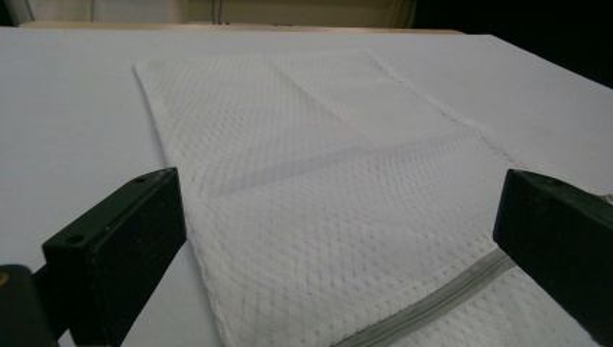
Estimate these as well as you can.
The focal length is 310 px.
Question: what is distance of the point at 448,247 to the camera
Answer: 196 millimetres

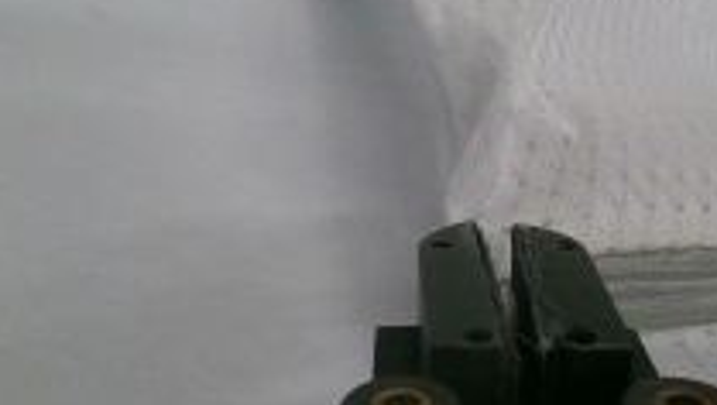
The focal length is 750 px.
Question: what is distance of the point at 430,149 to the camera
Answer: 166 millimetres

